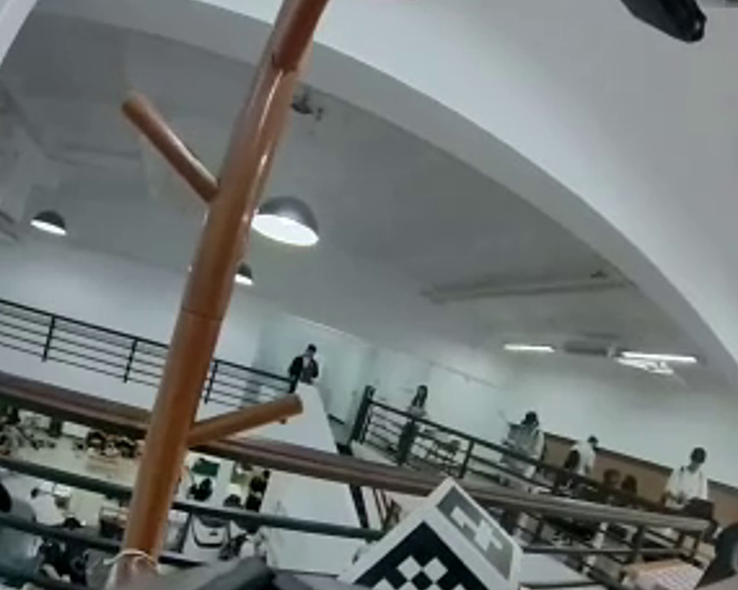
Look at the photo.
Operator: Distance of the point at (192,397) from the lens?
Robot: 0.8 feet
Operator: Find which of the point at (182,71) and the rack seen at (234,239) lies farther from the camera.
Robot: The point at (182,71)
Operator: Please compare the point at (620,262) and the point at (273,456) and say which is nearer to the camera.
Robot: The point at (273,456)
